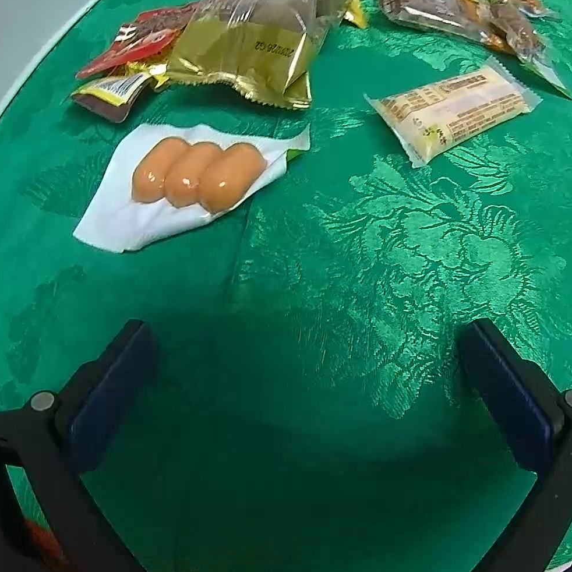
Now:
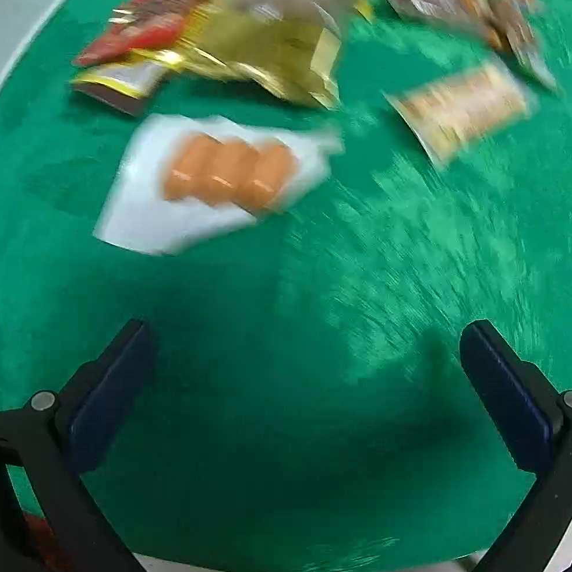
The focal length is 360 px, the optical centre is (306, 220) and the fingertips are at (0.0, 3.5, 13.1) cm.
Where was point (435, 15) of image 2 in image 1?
[432, 21]
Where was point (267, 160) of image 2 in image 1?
[235, 162]
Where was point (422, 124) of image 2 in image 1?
[404, 126]
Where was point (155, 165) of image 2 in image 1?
[132, 169]
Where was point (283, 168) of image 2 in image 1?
[251, 170]
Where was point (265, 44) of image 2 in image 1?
[241, 50]
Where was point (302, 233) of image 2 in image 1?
[264, 234]
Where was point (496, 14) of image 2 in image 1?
[497, 17]
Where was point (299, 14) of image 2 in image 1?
[272, 19]
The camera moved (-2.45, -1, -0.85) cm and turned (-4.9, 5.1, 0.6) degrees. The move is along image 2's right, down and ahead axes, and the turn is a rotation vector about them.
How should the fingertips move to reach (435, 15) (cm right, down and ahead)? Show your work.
Same point in image 1: (432, 21)
Lens distortion: too large to triangulate
Depth ~ 21.5 cm
Right of the camera ~ 9.3 cm
Down from the camera ~ -14.6 cm
Offset = (right, down, depth) - fingertips = (9.3, -14.6, 21.5) - (0.0, 3.5, 13.1) = (9.3, -18.1, 8.4) cm
Would the fingertips close on that exact spot? no
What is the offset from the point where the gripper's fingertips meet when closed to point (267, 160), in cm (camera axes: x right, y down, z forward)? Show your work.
Same point in image 1: (235, 162)
Lens distortion: small
Corrected for the turn = (235, 162) rotated by (4.9, -5.1, -0.6) degrees = (199, 129)
Shift in x = 199 - 267 = -68 px
Pixels from centre = 199 - 306 = -107 px
Depth = (focal length * move right - pixels from centre * move ahead) / shift = (360 * (-2.45) - (-107) * (-0.85)) / (-68) = (-882 - 90.95) / (-68) = -972.95 / (-68) = 14.3 cm
Right of the camera = (x - centre x) * depth / focal length = (267 - 306) * 14.3 / 360 = -1.5 cm
Down from the camera = (y - centre y) * depth / focal length = (160 - 220) * 14.3 / 360 = -2.4 cm
Offset = (right, down, depth) - fingertips = (-1.5, -2.4, 14.3) - (0.0, 3.5, 13.1) = (-1.5, -5.9, 1.2) cm
Would the fingertips close on that exact spot? no
